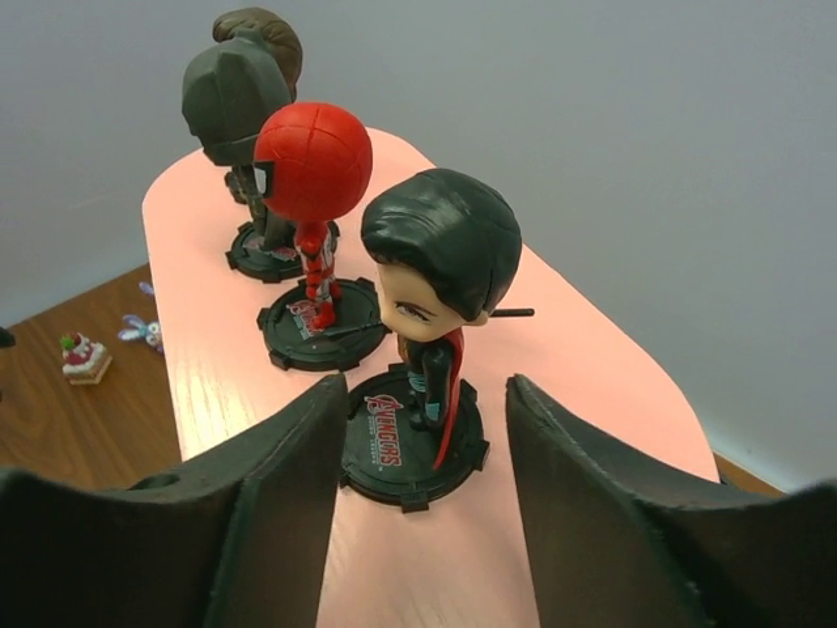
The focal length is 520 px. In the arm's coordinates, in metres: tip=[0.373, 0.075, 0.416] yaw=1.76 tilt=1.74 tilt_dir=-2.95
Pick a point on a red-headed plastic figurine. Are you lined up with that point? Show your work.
Red-headed plastic figurine: at (311, 160)
Going straight down, the gripper lands at: (424, 383)
Gap right in the picture ≈ -0.034 m
Gap up in the picture ≈ 0.055 m
Picture right, in the arm's axes = (cos(yaw), sin(yaw)) = (cos(1.76), sin(1.76)) = (-0.188, 0.982)
Picture up, in the arm's axes = (-sin(yaw), cos(yaw)) = (-0.982, -0.188)
Move = gap right × picture right + gap up × picture up = -0.034 × (-0.188, 0.982) + 0.055 × (-0.982, -0.188) = (-0.048, -0.044) m
Goal = tip + move = (0.373, 0.075) + (-0.048, -0.044) = (0.325, 0.031) m
Distance to move = √((-0.048)² + (-0.044)²) = 0.065 m
Lined up (within 0.02 m)? 0.065 ≥ 0.02, so no
